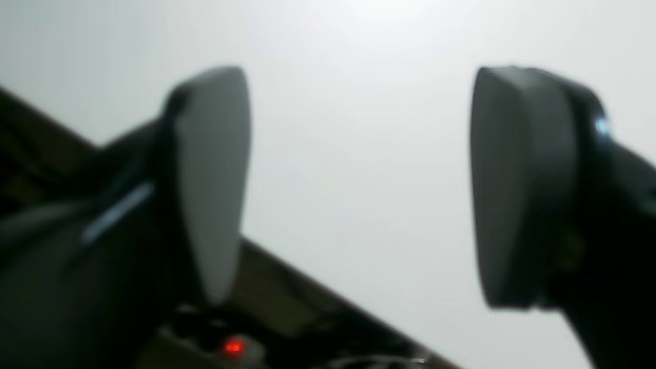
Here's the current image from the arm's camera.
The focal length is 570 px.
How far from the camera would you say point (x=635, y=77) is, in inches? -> Looks like 8.3 inches.
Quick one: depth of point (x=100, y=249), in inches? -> Depth: 3.0 inches.
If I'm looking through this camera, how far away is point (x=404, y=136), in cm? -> Close to 19.6 centimeters.
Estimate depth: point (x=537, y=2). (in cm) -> Point (x=537, y=2) sits about 20.6 centimeters away.
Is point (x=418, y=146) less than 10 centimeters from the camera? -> no
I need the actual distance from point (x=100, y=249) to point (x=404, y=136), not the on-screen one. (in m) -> ~0.135 meters
